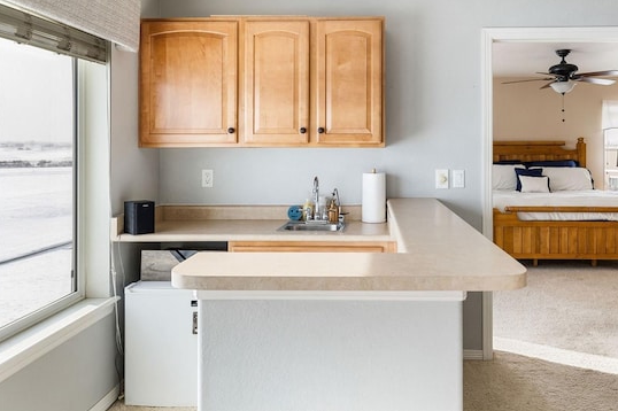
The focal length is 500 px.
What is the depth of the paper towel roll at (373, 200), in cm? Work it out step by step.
Opposite edges: (374, 170), (373, 223)
Real size ≈ 30.9 cm
Size in pixels = √((374 − 373)² + (223 − 170)²) = 53 px
Depth = focal length × real size ÷ size in pixels = 500 × 30.9 ÷ 53 = 291.5 cm
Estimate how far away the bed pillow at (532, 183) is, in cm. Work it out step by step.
Opposite edges: (520, 184), (548, 184)
Real size ≈ 36.9 cm
Size in pixels = 548 − 520 = 28 px
Depth = focal length × real size ÷ size in pixels = 500 × 36.9 ÷ 28 = 658.9 cm
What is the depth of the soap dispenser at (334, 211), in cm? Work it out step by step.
Opposite edges: (333, 198), (333, 223)
Real size ≈ 15.3 cm
Size in pixels = 223 − 198 = 25 px
Depth = focal length × real size ÷ size in pixels = 500 × 15.3 ÷ 25 = 306.0 cm
